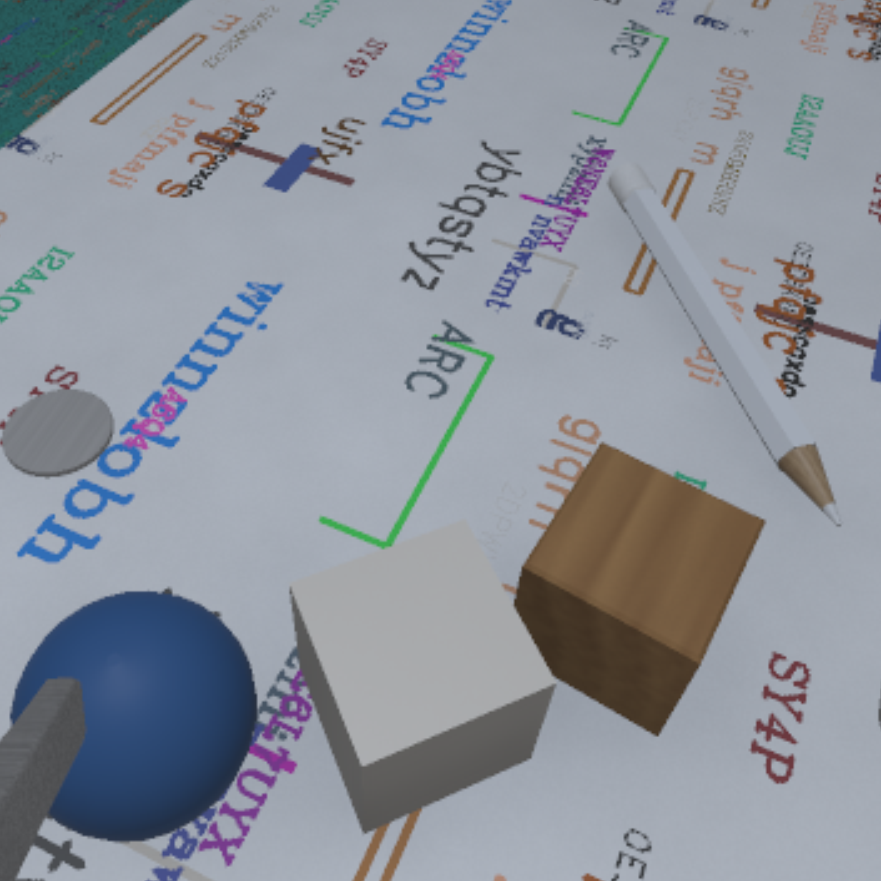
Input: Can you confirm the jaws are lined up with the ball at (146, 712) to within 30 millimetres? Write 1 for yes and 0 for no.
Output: 0
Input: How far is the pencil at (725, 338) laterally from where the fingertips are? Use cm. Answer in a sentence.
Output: Seen from the wrist camera, the pencil at (725, 338) is offset from the fingertips by 7.1 centimetres right.
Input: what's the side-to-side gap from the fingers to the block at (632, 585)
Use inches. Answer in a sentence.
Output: For the fingers to line up with the block at (632, 585), the hand should shift 1.2 inches right.
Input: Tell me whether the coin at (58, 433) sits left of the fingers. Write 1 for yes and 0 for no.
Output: 1
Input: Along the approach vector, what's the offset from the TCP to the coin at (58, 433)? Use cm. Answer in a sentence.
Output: To be level with the coin at (58, 433), the gripper must still advance 11.2 centimetres.
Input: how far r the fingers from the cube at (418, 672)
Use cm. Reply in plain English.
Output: Straight-line range from the fingertips to the cube at (418, 672): 4.1 centimetres.
